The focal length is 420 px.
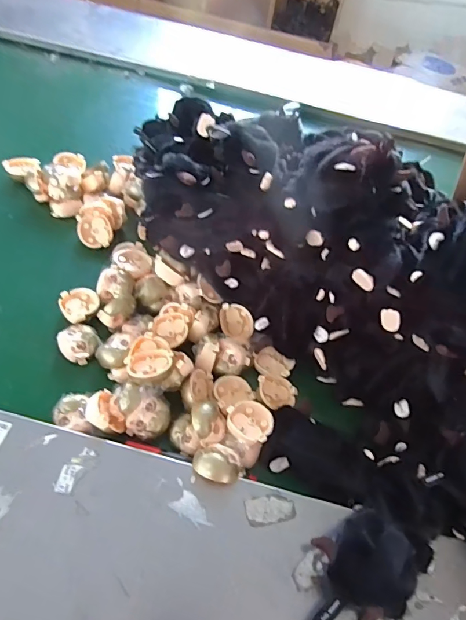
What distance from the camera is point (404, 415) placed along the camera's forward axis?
0.465m

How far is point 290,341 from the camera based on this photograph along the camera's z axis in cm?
51.4

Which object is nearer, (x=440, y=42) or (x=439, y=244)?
(x=439, y=244)

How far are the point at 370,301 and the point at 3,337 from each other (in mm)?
437

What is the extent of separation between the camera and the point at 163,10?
219.6cm

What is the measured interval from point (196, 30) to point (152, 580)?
1.281 metres

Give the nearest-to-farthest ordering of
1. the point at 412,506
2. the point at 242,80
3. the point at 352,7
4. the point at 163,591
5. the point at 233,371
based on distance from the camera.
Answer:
the point at 163,591 → the point at 412,506 → the point at 233,371 → the point at 242,80 → the point at 352,7

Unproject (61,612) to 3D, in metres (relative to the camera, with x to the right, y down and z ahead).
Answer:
(-0.139, 0.246, 0.339)

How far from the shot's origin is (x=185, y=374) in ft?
1.528

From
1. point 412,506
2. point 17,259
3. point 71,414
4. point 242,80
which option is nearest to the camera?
point 412,506

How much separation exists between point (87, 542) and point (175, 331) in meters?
0.241

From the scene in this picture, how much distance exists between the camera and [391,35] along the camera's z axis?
2226 millimetres

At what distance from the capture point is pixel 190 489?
41.1cm

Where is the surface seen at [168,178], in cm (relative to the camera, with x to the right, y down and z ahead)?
(-7.3, -15.0, 48.7)

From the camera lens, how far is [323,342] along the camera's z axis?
1.656 feet

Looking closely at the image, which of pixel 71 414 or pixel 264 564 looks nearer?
pixel 264 564

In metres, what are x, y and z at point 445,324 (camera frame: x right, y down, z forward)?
(0.217, 0.015, 0.431)

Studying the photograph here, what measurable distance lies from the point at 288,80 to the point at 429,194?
2.165 ft

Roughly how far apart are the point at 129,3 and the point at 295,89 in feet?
5.372

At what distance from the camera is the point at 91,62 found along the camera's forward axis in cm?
95.0

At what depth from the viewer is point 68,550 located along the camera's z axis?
36.7 cm

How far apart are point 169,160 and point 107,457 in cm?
33.4

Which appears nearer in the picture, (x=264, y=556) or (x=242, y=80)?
(x=264, y=556)
